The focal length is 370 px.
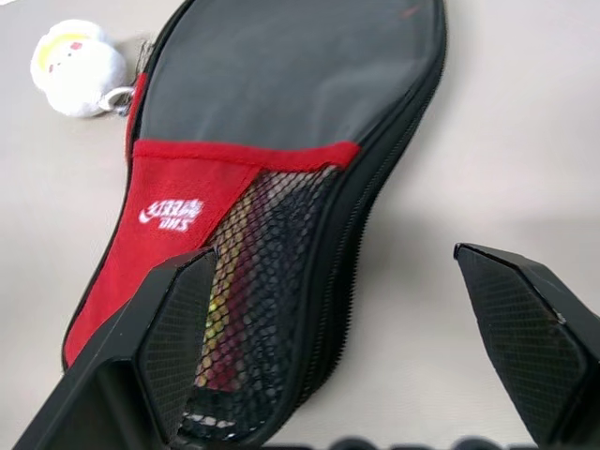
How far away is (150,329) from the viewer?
6.3cm

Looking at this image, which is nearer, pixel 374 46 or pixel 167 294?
pixel 167 294

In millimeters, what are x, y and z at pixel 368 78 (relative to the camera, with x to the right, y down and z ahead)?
(37, -73, 183)

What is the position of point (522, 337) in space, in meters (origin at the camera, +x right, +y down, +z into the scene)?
(0.046, 0.023, 0.074)

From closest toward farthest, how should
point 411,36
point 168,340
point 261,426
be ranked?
point 168,340 → point 261,426 → point 411,36

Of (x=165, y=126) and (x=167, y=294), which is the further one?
(x=165, y=126)

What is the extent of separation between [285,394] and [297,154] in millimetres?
103

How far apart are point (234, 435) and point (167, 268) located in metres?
0.089

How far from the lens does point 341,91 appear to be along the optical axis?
0.186 meters

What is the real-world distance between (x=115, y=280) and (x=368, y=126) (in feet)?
0.468

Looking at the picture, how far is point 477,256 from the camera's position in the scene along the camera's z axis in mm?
94

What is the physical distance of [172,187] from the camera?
0.189 m

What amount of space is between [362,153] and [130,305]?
0.122m

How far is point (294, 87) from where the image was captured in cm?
19.8

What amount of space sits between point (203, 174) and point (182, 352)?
12.4 cm

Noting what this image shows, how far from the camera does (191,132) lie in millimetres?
208

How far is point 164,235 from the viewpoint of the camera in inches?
6.96

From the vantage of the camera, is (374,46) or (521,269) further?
(374,46)

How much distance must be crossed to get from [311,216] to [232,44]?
136 mm

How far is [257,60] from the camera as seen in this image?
0.214 meters

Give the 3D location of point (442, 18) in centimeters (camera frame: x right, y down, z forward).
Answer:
(7.6, -10.6, 18.8)

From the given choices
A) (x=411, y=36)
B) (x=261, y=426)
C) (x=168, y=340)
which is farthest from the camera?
(x=411, y=36)

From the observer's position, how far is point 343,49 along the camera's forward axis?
19.7 centimetres
